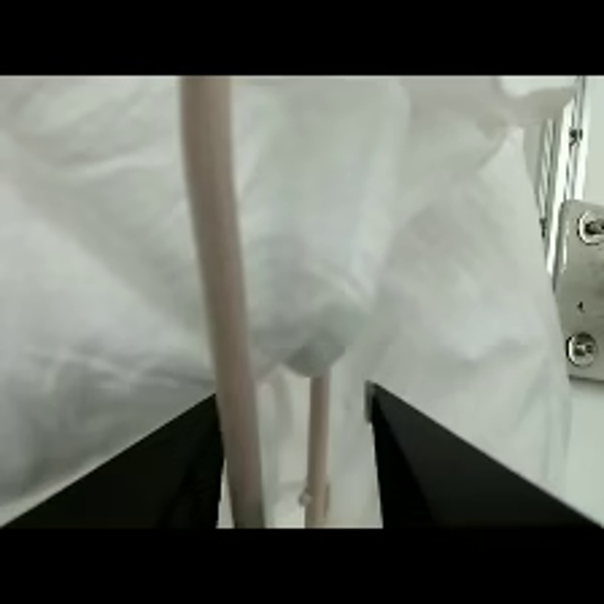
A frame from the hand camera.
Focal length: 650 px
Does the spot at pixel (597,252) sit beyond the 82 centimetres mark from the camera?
Nope.
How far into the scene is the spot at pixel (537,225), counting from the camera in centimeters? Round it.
The distance between the lens and the spot at pixel (537,225) is 36 centimetres.
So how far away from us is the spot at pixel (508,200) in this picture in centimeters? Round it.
Relative to the camera, the spot at pixel (508,200) sits at a depth of 35 centimetres.
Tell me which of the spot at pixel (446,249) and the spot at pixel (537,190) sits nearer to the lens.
The nearer to the camera, of the spot at pixel (446,249) and the spot at pixel (537,190), is the spot at pixel (446,249).
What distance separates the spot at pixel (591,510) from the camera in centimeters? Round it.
In this image, the depth of the spot at pixel (591,510) is roughly 39 centimetres.
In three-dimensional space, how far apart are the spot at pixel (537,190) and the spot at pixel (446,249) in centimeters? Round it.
The straight-line distance between the spot at pixel (537,190) and the spot at pixel (446,249) is 9 centimetres.
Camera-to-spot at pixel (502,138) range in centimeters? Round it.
From where the picture was taken, the spot at pixel (502,138) is about 34 centimetres away.
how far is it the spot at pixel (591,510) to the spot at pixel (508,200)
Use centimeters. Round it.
A string stretched from the spot at pixel (591,510) to the spot at pixel (508,200) would measure 19 centimetres.
